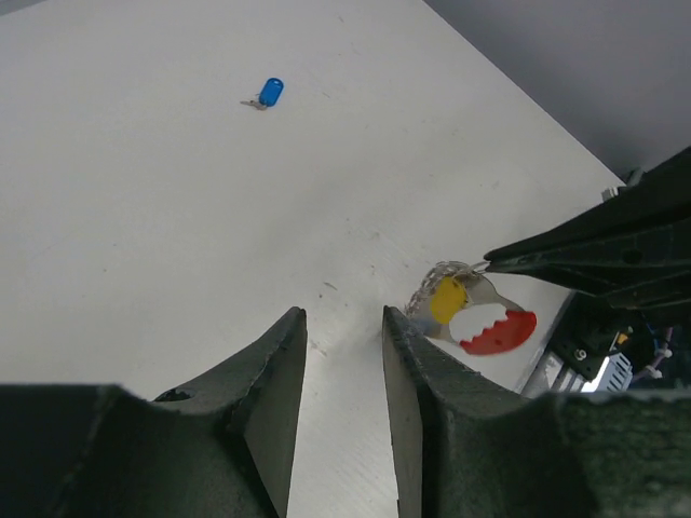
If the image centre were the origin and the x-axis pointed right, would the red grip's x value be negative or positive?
positive

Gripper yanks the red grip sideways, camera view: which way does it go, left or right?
left

